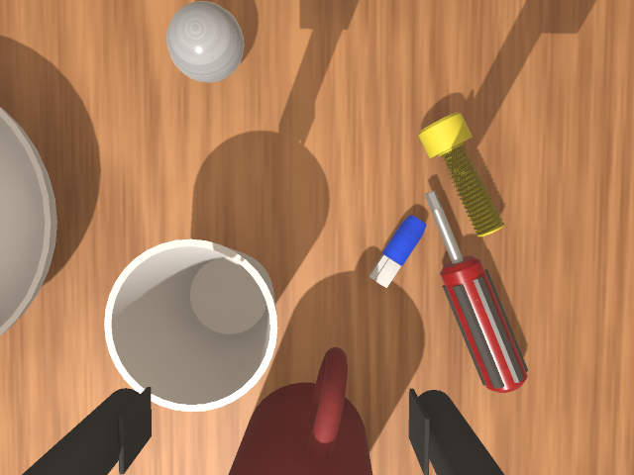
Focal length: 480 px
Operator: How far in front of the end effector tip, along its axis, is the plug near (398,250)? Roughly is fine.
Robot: Close to 13 centimeters.
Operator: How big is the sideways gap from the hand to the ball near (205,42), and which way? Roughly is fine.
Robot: Around 4 centimeters to the left.
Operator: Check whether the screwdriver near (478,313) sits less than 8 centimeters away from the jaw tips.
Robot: no
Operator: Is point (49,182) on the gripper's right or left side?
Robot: Point (49,182)? left.
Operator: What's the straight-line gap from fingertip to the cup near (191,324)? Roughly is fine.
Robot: Close to 14 centimeters.
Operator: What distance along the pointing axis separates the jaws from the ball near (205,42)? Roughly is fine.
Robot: Close to 10 centimeters.
